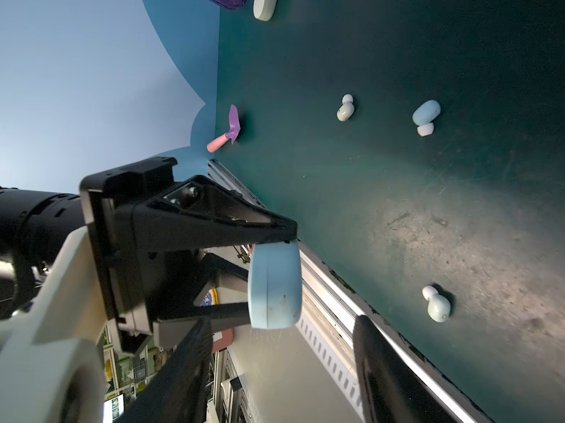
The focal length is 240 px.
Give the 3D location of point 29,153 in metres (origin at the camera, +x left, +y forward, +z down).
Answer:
(0.604, 0.534, -0.128)

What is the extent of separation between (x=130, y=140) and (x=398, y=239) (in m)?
0.670

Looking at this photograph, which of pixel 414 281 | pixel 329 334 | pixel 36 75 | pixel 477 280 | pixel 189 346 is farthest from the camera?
pixel 36 75

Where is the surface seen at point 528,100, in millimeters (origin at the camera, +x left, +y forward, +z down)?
(-165, 162, -69)

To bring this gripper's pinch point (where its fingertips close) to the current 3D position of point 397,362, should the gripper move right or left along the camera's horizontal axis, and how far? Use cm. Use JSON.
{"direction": "right", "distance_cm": 3.1}

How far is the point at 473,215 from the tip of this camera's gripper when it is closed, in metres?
0.184

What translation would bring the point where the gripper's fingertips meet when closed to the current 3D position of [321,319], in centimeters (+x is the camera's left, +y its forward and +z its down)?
(-5.6, 26.6, 10.2)

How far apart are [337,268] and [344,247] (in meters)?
0.033

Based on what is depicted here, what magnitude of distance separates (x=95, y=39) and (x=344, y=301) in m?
0.721

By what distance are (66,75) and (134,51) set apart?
0.158 meters

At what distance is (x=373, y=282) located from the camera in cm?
28.0

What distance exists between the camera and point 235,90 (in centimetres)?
53.2

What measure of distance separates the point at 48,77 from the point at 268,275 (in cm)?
71.1

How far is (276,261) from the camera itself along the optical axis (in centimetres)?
12.5

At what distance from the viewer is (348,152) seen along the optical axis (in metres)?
0.288

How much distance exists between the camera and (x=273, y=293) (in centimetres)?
11.8

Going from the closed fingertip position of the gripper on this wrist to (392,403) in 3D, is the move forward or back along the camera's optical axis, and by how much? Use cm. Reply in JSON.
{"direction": "back", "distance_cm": 3.2}

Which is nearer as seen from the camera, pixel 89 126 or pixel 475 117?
pixel 475 117

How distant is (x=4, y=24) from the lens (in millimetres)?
436

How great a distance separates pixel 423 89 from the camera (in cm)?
21.2

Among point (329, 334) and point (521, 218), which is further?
point (329, 334)

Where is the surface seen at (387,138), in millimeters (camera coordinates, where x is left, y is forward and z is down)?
(-108, 245, -71)

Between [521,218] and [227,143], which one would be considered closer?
[521,218]

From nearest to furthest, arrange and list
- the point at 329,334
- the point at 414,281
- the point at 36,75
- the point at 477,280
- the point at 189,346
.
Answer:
the point at 189,346 → the point at 477,280 → the point at 414,281 → the point at 329,334 → the point at 36,75

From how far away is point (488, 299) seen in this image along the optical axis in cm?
19.5

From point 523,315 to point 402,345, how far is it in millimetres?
112

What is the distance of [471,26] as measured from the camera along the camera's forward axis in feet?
0.588
